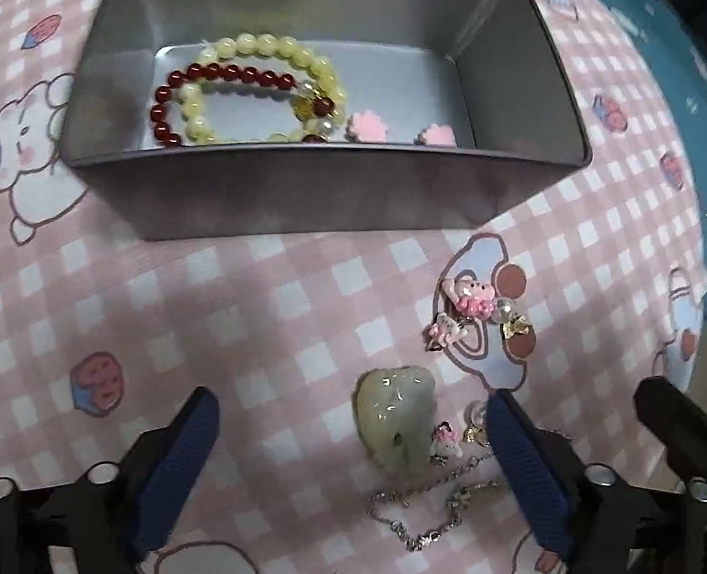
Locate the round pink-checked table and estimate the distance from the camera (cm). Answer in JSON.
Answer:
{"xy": [222, 311], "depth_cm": 13.6}

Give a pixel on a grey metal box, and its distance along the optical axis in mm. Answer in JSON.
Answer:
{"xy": [313, 194], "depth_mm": 108}

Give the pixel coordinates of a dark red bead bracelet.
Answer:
(222, 80)

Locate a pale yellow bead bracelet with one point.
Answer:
(284, 52)

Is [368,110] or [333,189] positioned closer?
[333,189]

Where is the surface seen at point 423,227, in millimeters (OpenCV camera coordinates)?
(27, -23, 153)

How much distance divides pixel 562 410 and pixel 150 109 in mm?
218

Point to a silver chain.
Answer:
[433, 509]

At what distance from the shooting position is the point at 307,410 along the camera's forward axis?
13.8 cm

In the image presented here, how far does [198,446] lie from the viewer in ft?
0.31

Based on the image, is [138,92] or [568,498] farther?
[138,92]

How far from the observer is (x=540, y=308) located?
163mm

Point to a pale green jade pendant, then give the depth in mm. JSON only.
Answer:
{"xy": [394, 418], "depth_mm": 140}

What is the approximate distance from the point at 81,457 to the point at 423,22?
230 mm

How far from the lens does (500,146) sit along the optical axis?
0.15m

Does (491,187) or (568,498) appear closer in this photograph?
(568,498)

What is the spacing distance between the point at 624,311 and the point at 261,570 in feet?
0.69

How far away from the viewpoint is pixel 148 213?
0.347ft

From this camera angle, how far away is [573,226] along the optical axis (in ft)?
0.57

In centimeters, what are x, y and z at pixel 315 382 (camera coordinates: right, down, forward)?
(-1.4, 3.4, 14.0)

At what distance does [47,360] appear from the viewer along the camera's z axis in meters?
0.12

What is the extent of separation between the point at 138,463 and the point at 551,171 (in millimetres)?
129

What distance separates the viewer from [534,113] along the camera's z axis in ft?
0.40
